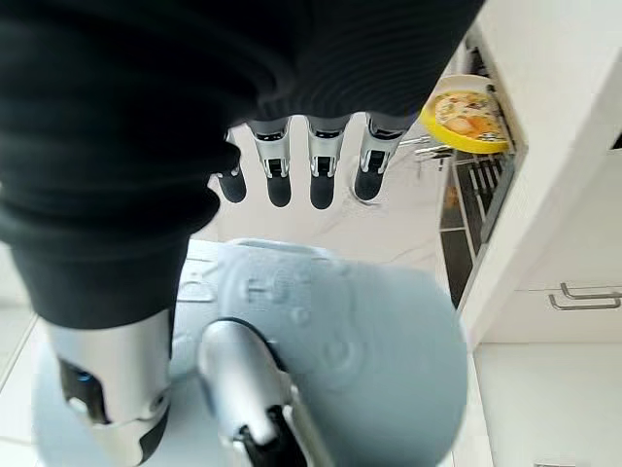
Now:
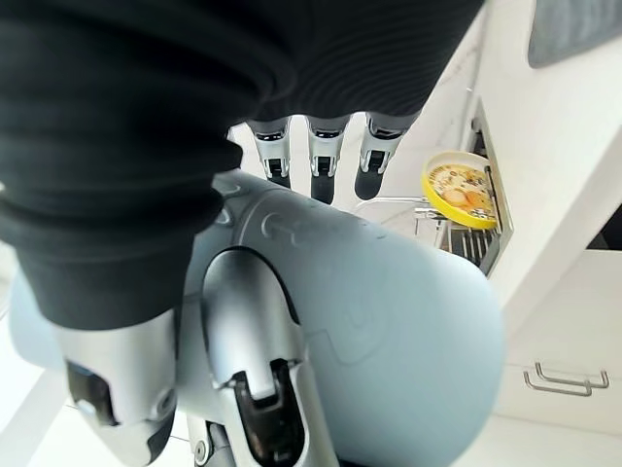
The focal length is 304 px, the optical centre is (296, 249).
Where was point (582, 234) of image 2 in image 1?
[606, 135]
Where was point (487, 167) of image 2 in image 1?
[489, 87]
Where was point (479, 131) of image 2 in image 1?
[475, 50]
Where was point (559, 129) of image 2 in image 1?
[568, 21]
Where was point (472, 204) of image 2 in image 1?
[478, 129]
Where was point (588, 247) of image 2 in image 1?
[611, 150]
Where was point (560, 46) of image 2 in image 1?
out of view
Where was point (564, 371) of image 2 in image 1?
[591, 286]
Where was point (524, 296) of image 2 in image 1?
[547, 215]
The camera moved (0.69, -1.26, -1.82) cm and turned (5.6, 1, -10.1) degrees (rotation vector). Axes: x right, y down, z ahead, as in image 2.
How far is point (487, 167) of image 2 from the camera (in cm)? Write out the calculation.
Match in image 1: (489, 87)
Lens distortion: small
Without the rotation = (489, 87) rotated by (-5.6, -1, 10.1) degrees = (496, 158)
Disparity in x = 496 - 487 = 9 px, too small to triangulate
Depth ≈ 59.2 cm
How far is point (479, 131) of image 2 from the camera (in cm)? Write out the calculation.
Match in image 1: (475, 50)
Lens distortion: small
Without the rotation = (475, 50) rotated by (-5.6, -1, 10.1) degrees = (487, 123)
Disparity in x = 487 - 479 = 8 px, too small to triangulate
Depth ≈ 67.4 cm
